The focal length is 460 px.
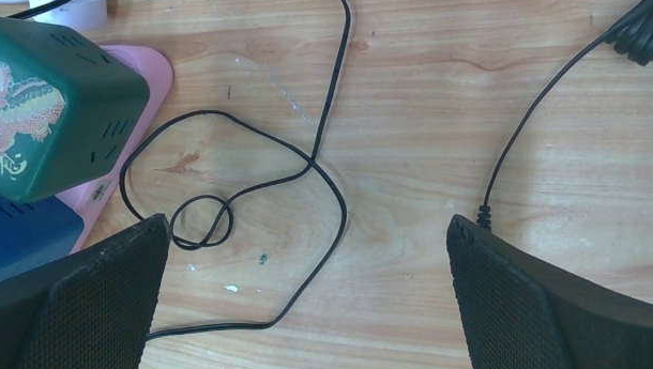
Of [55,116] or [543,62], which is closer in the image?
[55,116]

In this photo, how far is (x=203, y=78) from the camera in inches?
9.45

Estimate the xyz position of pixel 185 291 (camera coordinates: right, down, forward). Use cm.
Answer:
(-7.8, 5.9, 25.7)

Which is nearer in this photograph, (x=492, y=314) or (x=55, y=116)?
(x=492, y=314)

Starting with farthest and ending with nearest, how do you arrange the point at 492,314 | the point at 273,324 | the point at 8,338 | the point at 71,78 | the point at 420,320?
the point at 273,324 > the point at 420,320 > the point at 71,78 > the point at 492,314 > the point at 8,338

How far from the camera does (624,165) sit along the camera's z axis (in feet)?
0.611

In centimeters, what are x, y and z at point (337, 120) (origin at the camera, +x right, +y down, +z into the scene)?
(0.5, -3.1, 22.1)

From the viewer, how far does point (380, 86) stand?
213 millimetres

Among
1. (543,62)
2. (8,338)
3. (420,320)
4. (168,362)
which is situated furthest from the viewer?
(168,362)

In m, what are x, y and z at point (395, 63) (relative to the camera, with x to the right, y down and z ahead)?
(0.032, -0.056, 0.210)

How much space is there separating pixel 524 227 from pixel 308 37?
5.18 inches

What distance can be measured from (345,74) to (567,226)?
11.9 cm

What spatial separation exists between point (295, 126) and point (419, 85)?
63 millimetres

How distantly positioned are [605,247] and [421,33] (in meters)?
0.120

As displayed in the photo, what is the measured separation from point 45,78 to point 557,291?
0.172m

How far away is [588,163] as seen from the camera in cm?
19.0

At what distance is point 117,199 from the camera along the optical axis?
0.869ft

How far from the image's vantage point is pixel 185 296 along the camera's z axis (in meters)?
0.257

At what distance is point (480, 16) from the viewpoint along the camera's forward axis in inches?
7.74

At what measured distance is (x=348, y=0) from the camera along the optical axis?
213 millimetres

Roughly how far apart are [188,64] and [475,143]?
152mm

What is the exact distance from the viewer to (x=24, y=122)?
16.6cm

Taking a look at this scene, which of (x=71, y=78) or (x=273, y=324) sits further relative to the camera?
(x=273, y=324)
